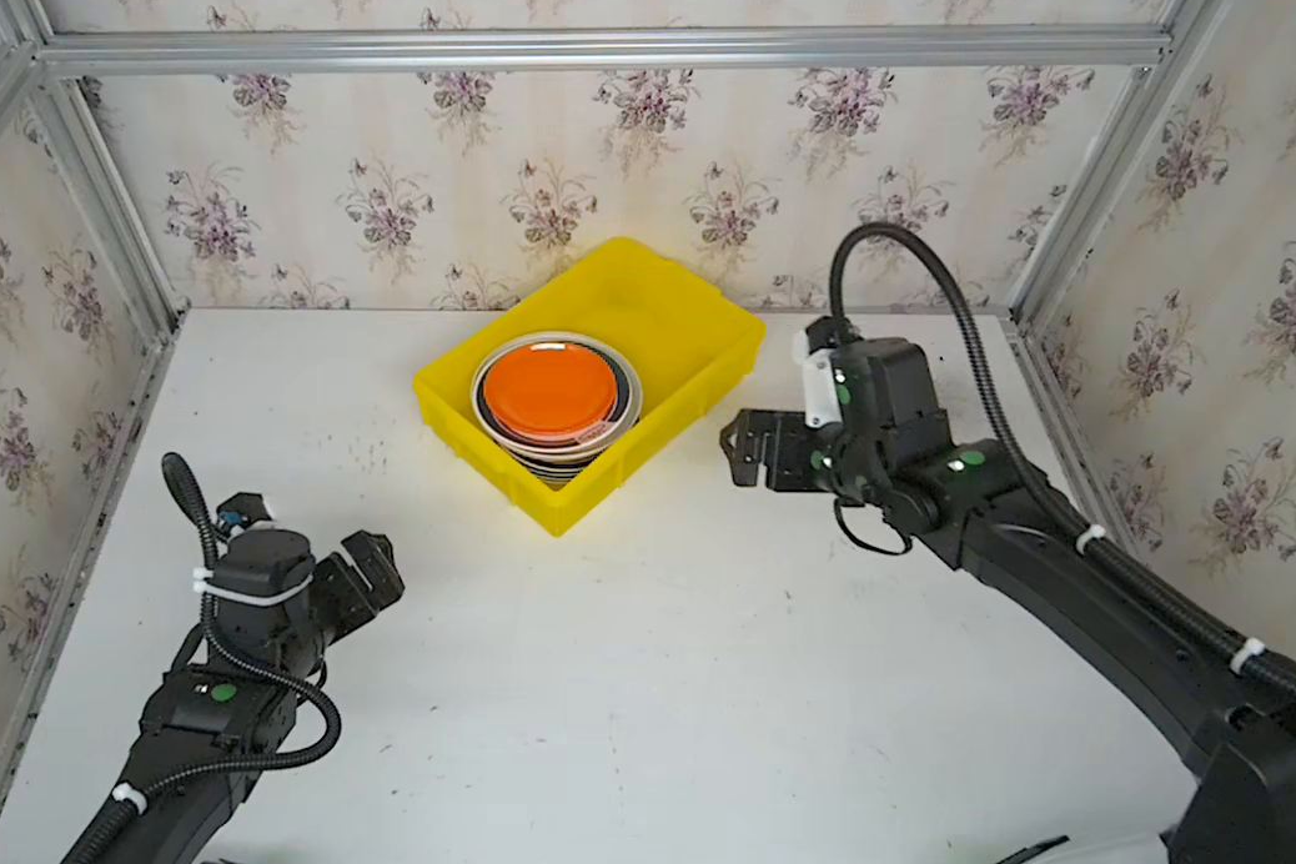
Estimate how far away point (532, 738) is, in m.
0.867
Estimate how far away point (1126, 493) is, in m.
1.101
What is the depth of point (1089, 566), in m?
0.520
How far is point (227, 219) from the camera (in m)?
1.184
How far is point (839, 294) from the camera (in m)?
0.714
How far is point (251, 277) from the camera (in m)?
1.239
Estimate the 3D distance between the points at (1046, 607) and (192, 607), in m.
0.585
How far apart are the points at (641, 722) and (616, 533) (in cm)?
21.3
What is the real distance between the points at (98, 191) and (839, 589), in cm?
96.5
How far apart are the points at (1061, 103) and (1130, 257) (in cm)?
20.9
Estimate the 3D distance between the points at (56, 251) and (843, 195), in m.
0.952
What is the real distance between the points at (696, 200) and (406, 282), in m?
0.403
